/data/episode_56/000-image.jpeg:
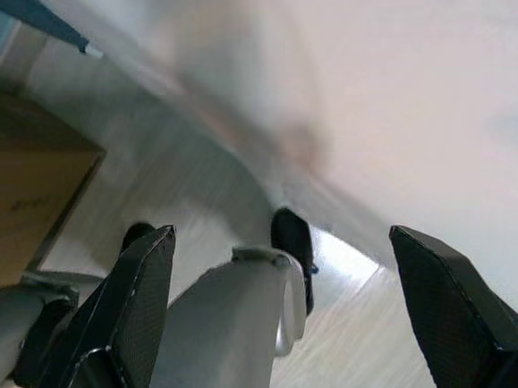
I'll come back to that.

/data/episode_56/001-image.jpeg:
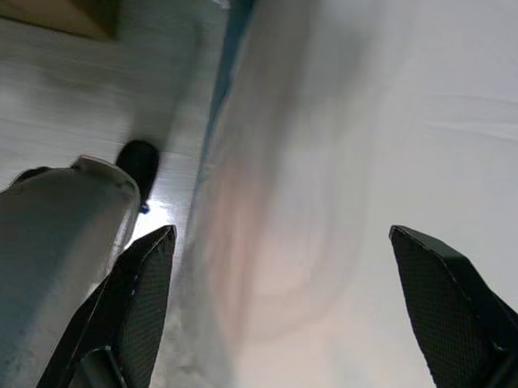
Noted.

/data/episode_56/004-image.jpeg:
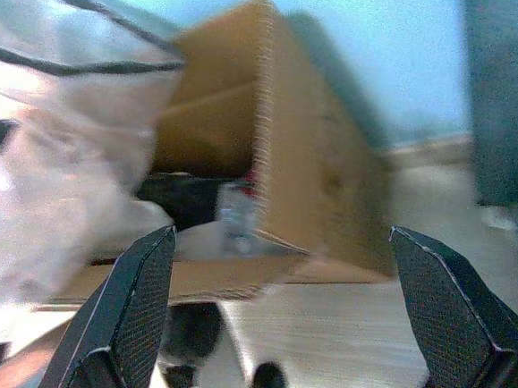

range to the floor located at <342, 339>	635 millimetres
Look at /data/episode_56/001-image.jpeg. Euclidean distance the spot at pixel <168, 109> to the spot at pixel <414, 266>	574 millimetres
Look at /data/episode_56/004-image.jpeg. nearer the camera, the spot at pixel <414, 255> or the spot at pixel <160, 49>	the spot at pixel <414, 255>
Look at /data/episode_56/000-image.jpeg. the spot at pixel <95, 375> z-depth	66 millimetres
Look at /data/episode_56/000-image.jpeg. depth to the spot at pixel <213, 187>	674 millimetres
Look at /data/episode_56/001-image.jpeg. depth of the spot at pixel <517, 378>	70 millimetres
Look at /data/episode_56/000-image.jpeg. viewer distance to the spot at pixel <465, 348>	74 millimetres
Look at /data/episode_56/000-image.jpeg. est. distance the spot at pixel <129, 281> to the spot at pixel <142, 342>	14 millimetres
